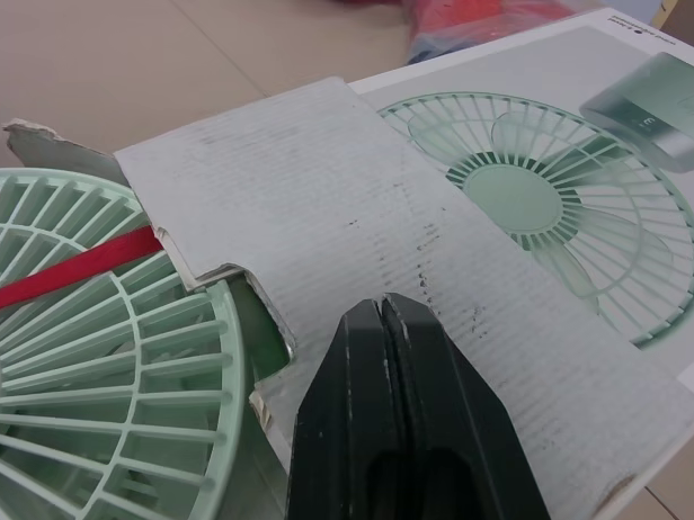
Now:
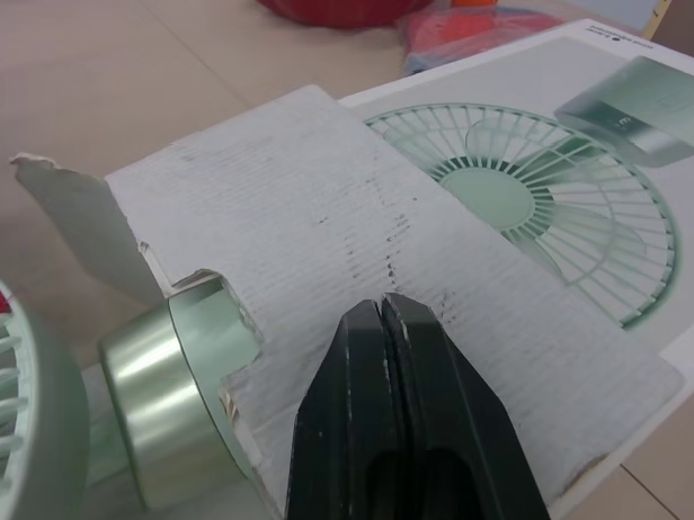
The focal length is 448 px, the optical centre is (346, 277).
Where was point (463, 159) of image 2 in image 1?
[490, 154]
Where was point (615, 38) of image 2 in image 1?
[637, 31]
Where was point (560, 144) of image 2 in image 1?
[586, 143]
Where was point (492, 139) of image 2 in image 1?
[519, 134]
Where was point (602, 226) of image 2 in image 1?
[629, 233]
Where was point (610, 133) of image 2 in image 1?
[635, 134]
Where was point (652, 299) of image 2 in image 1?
[680, 311]
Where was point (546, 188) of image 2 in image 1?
[574, 190]
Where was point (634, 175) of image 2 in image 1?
[660, 179]
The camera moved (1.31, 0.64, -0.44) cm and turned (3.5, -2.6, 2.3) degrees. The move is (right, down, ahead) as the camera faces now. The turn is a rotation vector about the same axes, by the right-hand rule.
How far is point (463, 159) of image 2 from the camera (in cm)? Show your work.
Same point in image 1: (490, 154)
Lens distortion: small
Corrected for the turn = (490, 154) rotated by (-3.5, 2.6, -2.3) degrees = (506, 175)
Shift in x = 506 - 463 = 43 px
Pixels from centre = 506 - 346 = 160 px
Depth = (focal length * move right - pixels from centre * move ahead) / shift = (448 * 1.31 - 160 * (-0.44)) / 43 = (586.88 - (-70.4)) / 43 = 657.28 / 43 = 15.3 cm
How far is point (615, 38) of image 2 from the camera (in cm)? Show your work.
Same point in image 1: (637, 31)
Lens distortion: small
Corrected for the turn = (637, 31) rotated by (-3.5, 2.6, -2.3) degrees = (647, 47)
Shift in x = 647 - 615 = 32 px
Pixels from centre = 647 - 346 = 301 px
Depth = (focal length * move right - pixels from centre * move ahead) / shift = (448 * 1.31 - 301 * (-0.44)) / 32 = (586.88 - (-132.44)) / 32 = 719.32 / 32 = 22.5 cm
